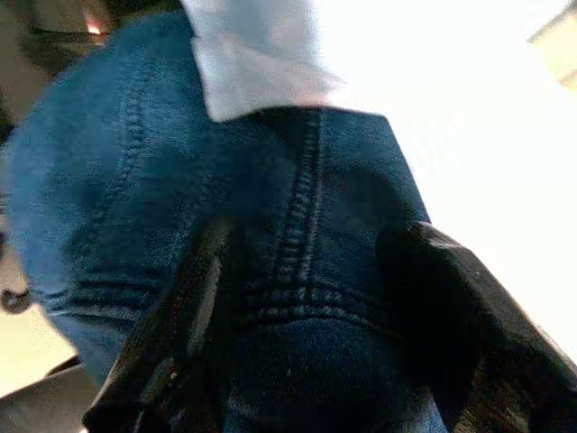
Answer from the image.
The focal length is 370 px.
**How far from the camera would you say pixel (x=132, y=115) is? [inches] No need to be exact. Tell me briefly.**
From where the picture was taken, pixel (x=132, y=115) is about 5 in away.

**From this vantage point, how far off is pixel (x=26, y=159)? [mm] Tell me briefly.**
The z-distance from the camera to pixel (x=26, y=159) is 148 mm.

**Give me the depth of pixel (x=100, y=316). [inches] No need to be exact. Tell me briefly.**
Pixel (x=100, y=316) is at a depth of 4 in.

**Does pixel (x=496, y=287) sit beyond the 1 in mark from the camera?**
yes

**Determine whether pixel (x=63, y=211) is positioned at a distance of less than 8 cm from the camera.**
no

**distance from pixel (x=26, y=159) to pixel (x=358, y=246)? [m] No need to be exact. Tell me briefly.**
The straight-line distance between pixel (x=26, y=159) and pixel (x=358, y=246) is 0.14 m.

